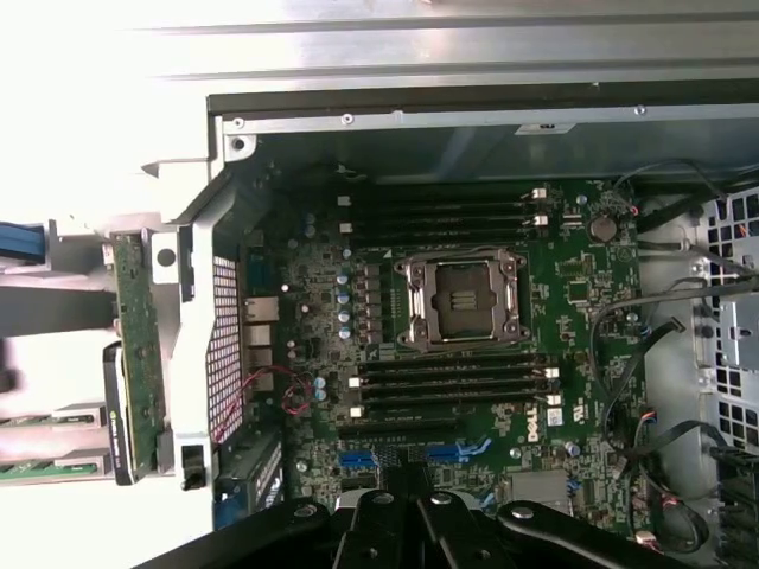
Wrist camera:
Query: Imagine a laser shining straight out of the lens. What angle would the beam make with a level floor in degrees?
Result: 87°
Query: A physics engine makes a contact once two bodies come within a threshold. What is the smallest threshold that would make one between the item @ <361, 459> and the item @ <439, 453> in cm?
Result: 3.8 cm
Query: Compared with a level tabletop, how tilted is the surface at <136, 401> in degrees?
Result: 87°
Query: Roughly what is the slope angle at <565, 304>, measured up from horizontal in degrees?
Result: 1°
